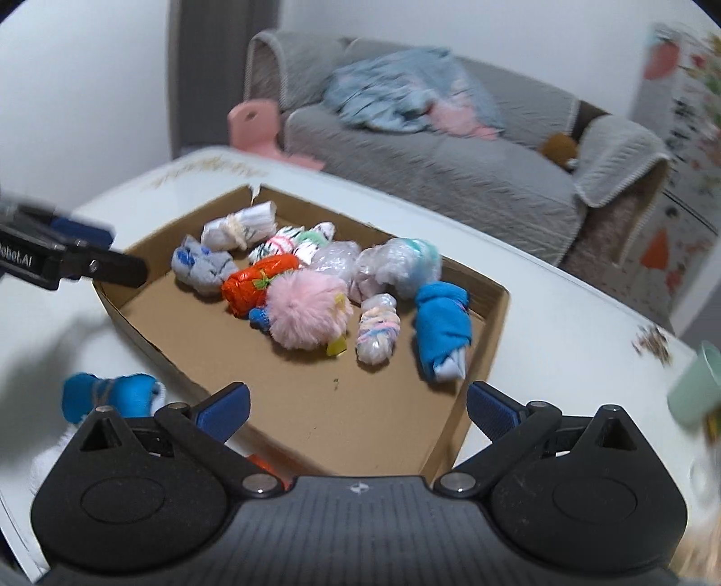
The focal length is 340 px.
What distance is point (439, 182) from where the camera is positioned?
3.436 ft

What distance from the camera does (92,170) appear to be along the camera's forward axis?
0.928 m

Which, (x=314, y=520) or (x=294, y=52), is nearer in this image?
(x=314, y=520)

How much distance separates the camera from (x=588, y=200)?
83.0cm

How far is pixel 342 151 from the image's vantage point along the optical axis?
112.4 centimetres

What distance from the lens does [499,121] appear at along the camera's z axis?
124.0 cm

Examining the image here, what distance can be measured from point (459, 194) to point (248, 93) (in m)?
0.956

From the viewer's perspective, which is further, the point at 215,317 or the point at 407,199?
the point at 407,199

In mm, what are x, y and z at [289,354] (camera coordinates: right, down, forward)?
(-54, 37, 259)

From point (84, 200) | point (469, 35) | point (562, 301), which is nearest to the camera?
point (562, 301)

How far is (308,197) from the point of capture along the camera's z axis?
0.466 metres

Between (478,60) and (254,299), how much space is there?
1636 mm

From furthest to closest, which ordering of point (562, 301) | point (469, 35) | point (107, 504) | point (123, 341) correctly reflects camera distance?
point (469, 35) > point (562, 301) > point (123, 341) > point (107, 504)

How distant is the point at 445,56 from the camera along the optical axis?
46.35 inches

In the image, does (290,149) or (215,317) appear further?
(290,149)

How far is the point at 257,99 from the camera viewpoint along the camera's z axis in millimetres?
1145

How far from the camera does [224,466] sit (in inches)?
2.41

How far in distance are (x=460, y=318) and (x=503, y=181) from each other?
0.915m

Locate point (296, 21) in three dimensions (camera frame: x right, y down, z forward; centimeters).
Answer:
(-35.9, -166.3, 139.5)

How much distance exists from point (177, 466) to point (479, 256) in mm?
419

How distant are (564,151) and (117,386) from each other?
1538 mm

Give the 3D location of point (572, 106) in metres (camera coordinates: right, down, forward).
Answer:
(0.958, -0.901, 1.067)

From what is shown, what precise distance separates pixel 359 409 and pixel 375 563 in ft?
0.663
